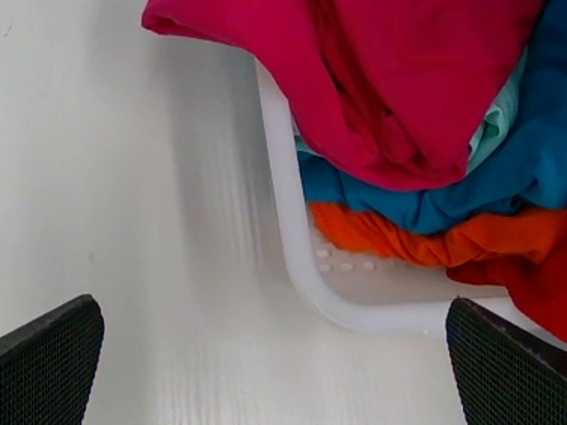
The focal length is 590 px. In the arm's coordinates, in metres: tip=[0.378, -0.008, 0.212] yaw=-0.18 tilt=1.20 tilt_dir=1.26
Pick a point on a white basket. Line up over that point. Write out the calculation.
White basket: pixel (364, 279)
Going straight down, the gripper lands at: (165, 374)
Error right in the picture ≈ 0.123 m
Error up in the picture ≈ 0.064 m
Picture right, in the arm's axes = (cos(yaw), sin(yaw)) = (cos(-0.18), sin(-0.18)) = (0.984, -0.179)
Picture up, in the arm's axes = (-sin(yaw), cos(yaw)) = (0.179, 0.984)
Move = error right × picture right + error up × picture up = 0.123 × (0.984, -0.179) + 0.064 × (0.179, 0.984) = (0.132, 0.041) m
New position = tip + move = (0.378, -0.008) + (0.132, 0.041) = (0.510, 0.033) m
Length of the move = √(0.132² + 0.041²) = 0.138 m
Lined up already (within 0.02 m)? 0.138 ≥ 0.02, so no
